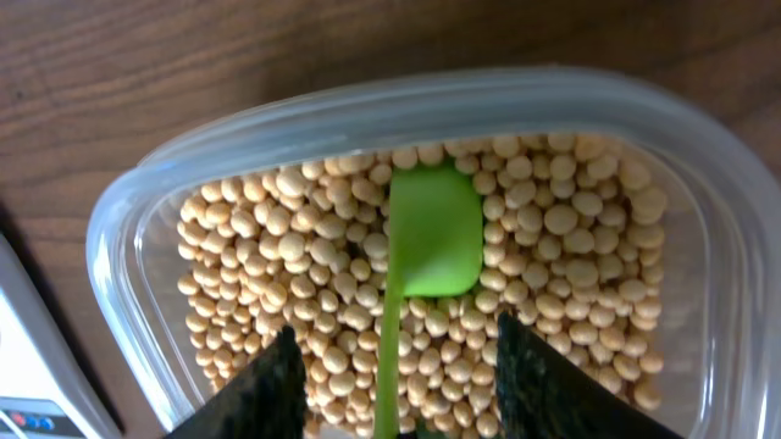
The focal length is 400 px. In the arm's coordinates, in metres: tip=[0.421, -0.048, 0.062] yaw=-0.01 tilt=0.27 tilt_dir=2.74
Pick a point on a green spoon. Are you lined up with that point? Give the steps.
Green spoon: pixel (435, 245)
Spot straight below the gripper: (406, 309)
Error right in the image ≈ 0.008 m
Error up in the image ≈ 0.023 m
Image right, in the arm's axes = (cos(yaw), sin(yaw)) = (cos(-0.01), sin(-0.01)) = (1.000, -0.010)
Image up, in the arm's axes = (-sin(yaw), cos(yaw)) = (0.010, 1.000)
Move = error right × image right + error up × image up = 0.008 × (1.000, -0.010) + 0.023 × (0.010, 1.000) = (0.008, 0.023) m
New position = tip + move = (0.421, -0.048) + (0.008, 0.023) = (0.429, -0.025) m
Length of the move = √(0.008² + 0.023²) = 0.024 m
Lined up (within 0.02 m)? 0.024 ≥ 0.02, so no
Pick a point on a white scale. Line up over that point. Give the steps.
White scale: pixel (53, 409)
Spot straight below the gripper: (406, 309)
Error right in the image ≈ -0.231 m
Error up in the image ≈ -0.130 m
Image right, in the arm's axes = (cos(yaw), sin(yaw)) = (cos(-0.01), sin(-0.01)) = (1.000, -0.010)
Image up, in the arm's axes = (-sin(yaw), cos(yaw)) = (0.010, 1.000)
Move = error right × image right + error up × image up = -0.231 × (1.000, -0.010) + (-0.130) × (0.010, 1.000) = (-0.232, -0.128) m
New position = tip + move = (0.421, -0.048) + (-0.232, -0.128) = (0.189, -0.176) m
Length of the move = √((-0.232)² + (-0.128)²) = 0.265 m
Lined up before the move (within 0.02 m)? 0.265 ≥ 0.02, so no
